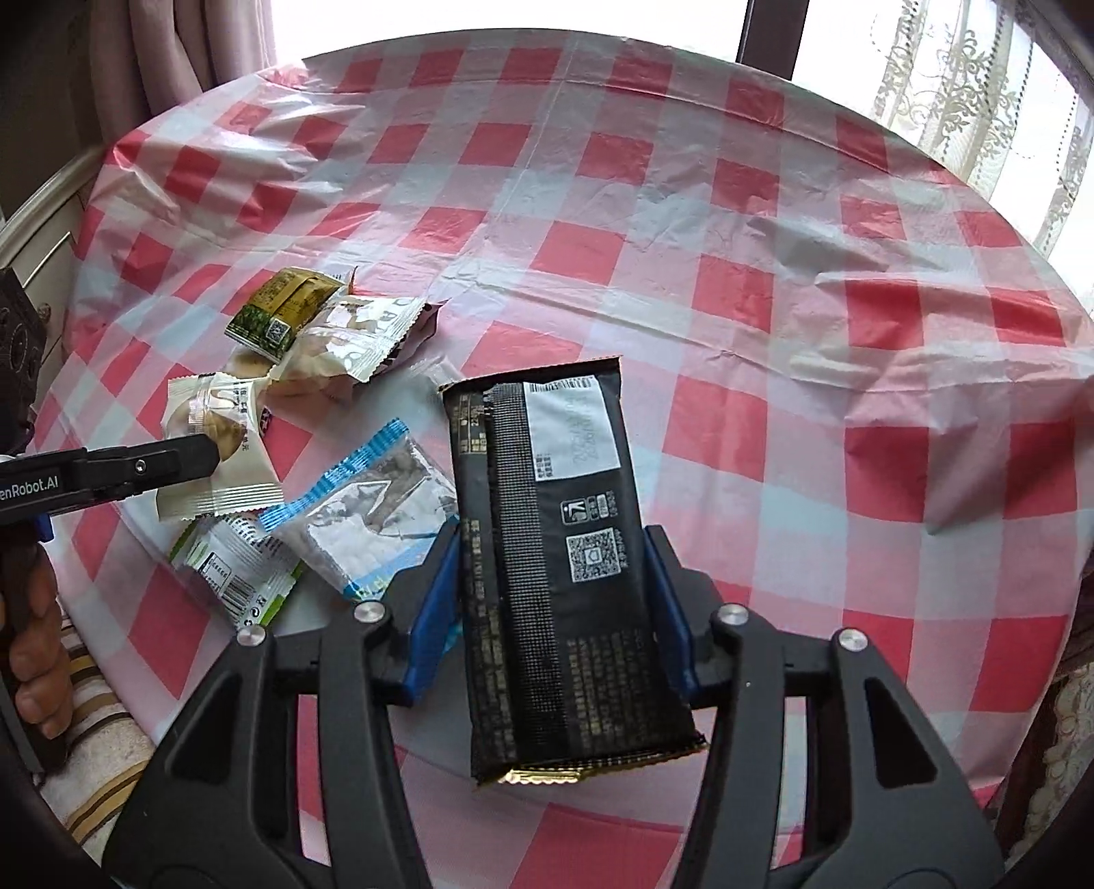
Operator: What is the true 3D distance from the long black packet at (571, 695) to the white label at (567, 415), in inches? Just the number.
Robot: 3.2
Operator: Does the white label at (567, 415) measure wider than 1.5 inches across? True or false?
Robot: false
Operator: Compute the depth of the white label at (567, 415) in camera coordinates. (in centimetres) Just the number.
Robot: 13.1
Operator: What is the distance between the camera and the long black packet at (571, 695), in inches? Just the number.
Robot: 3.5
